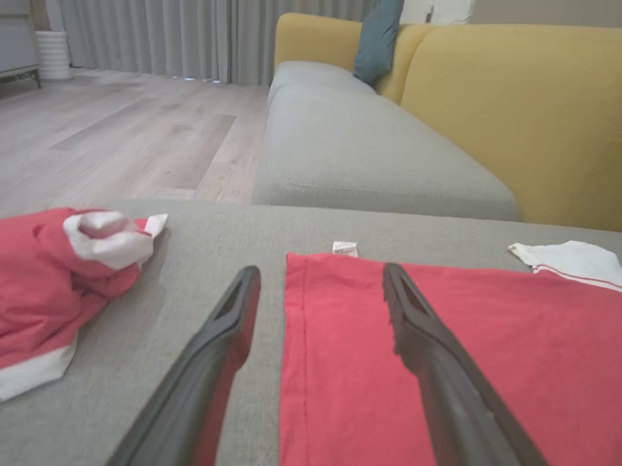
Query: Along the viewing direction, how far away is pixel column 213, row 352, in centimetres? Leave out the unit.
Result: 7.1
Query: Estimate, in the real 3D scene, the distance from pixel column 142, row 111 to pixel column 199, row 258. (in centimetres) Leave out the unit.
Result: 220.4
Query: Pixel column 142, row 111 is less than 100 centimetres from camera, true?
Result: no
